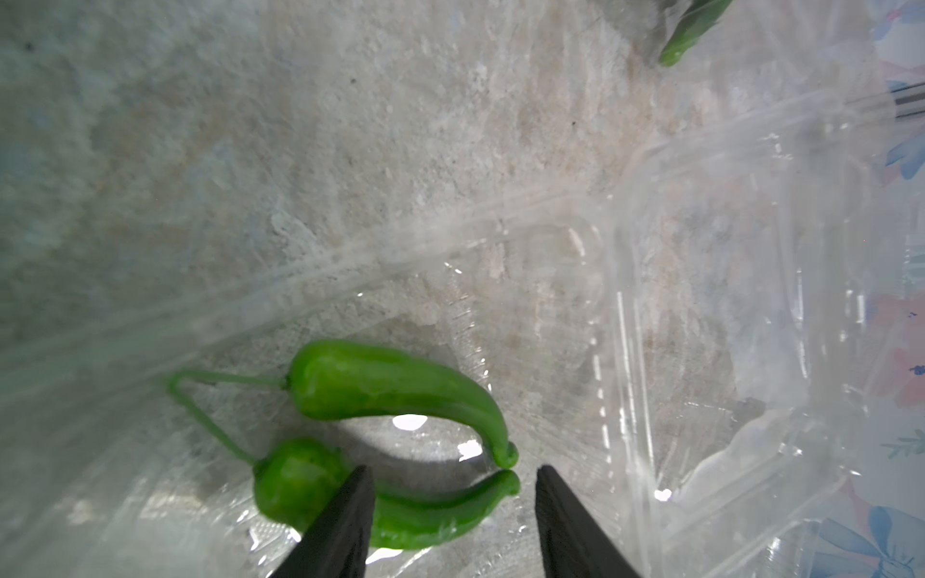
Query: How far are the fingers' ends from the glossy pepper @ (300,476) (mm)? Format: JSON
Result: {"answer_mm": 43}
